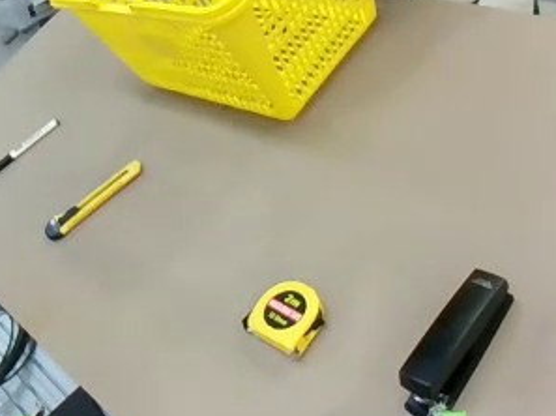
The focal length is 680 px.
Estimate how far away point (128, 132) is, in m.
0.89
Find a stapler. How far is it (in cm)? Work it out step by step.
Pixel: (455, 334)
Endpoints: (410, 411), (499, 277)
Apparent size = √((499 - 410)² + (411 - 277)²) = 161 px
True size ≈ 12.0 cm
Depth = focal length × true size / apparent size = 680 × 12.0 / 161 = 50.7 cm
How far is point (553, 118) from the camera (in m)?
0.59
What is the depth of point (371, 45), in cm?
76.4
